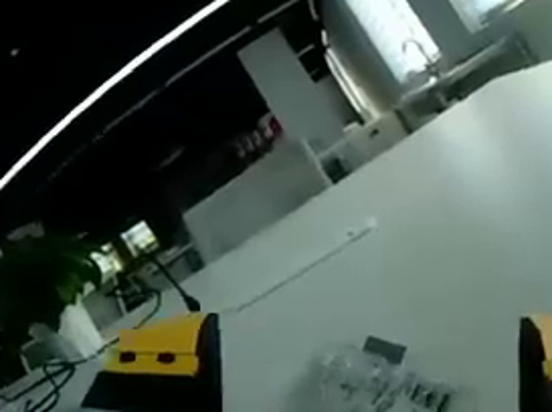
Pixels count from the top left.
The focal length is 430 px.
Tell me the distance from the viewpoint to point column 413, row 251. around 0.321m
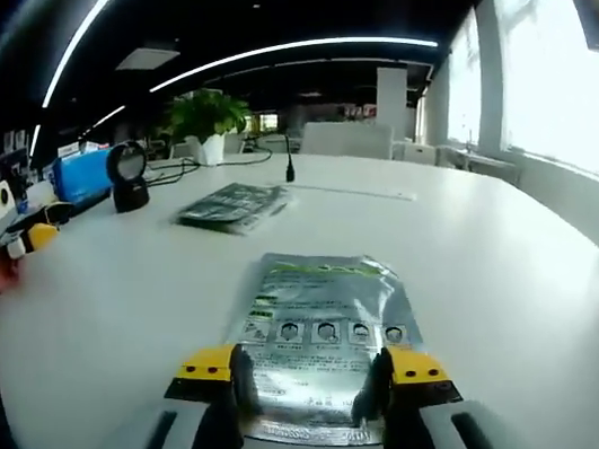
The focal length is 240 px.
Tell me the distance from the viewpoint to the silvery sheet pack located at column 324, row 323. around 0.137m
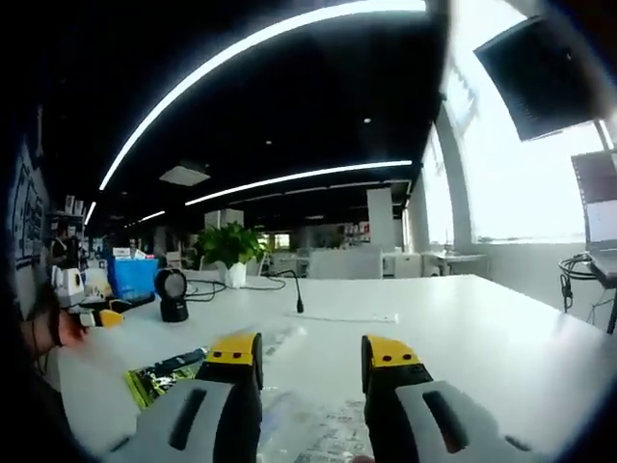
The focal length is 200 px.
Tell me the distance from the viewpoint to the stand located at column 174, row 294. around 0.399m
